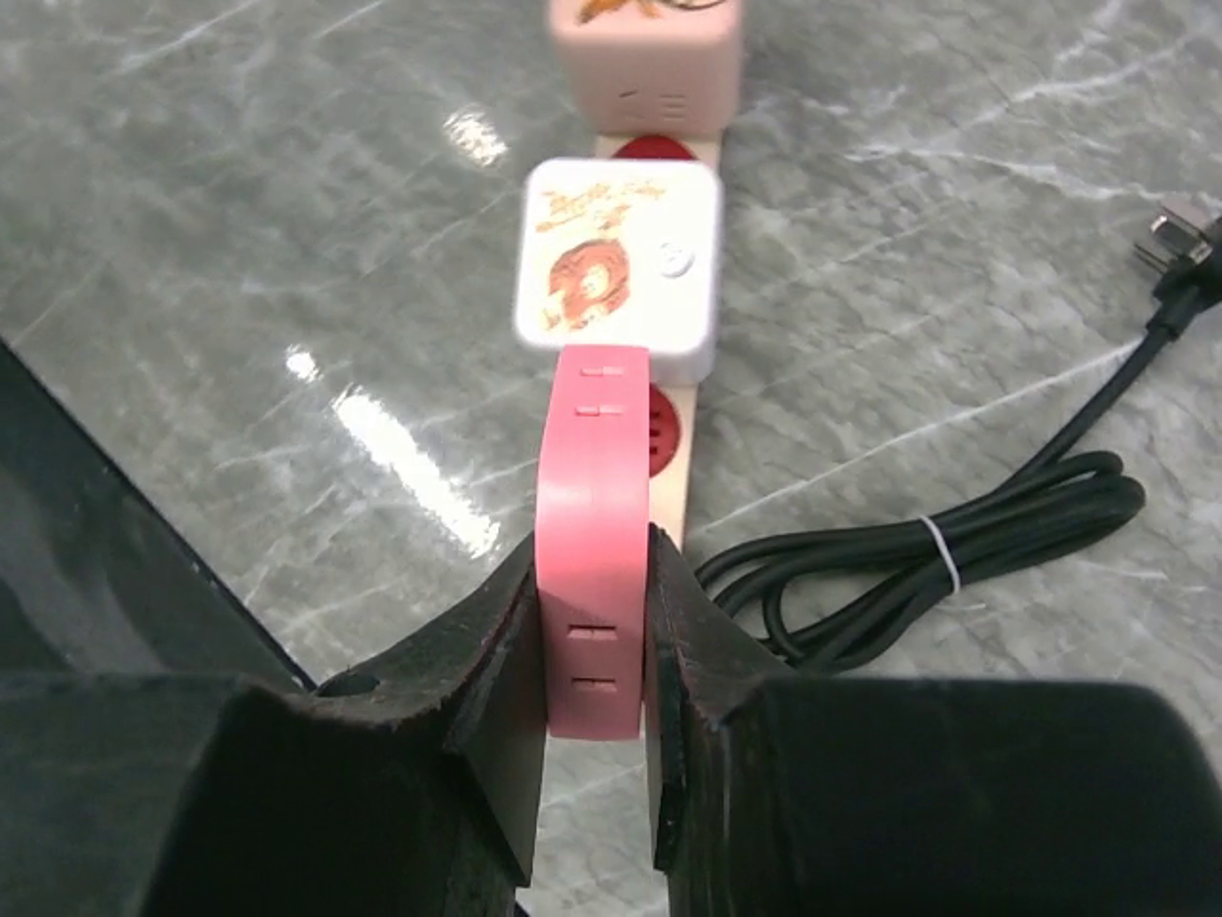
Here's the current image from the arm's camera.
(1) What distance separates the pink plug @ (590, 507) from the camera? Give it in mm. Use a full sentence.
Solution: The range from the camera to the pink plug @ (590, 507) is 109 millimetres.
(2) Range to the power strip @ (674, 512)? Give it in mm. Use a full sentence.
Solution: The power strip @ (674, 512) has a depth from the camera of 266 millimetres.
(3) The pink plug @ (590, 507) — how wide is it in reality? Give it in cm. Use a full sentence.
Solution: The width of the pink plug @ (590, 507) is 1.6 centimetres.
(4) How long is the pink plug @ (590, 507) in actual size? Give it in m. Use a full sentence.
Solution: From one end to the other, the pink plug @ (590, 507) is roughly 0.068 metres.
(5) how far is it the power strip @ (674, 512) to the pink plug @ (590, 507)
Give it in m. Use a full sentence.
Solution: The distance of the power strip @ (674, 512) from the pink plug @ (590, 507) is about 0.159 metres.
